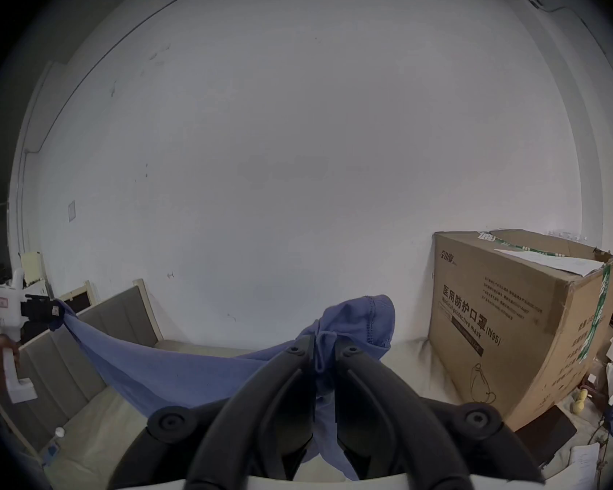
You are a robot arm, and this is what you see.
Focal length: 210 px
What's the depth of pixel x=300, y=220 in this frame, in centimetres? Just the number. 79.7
Depth order question: does pixel x=331, y=218 come after pixel x=276, y=337 going away from the camera? No.
So how far away from us is pixel x=454, y=151 in this picture, in centimetres? Just the number. 65.0
How far do you reckon pixel x=454, y=151 is from pixel x=414, y=175, in centimetres? Just the number. 22.8
how far pixel x=331, y=218 from pixel x=276, y=337
Give it in centimetres. Just the number. 59.8
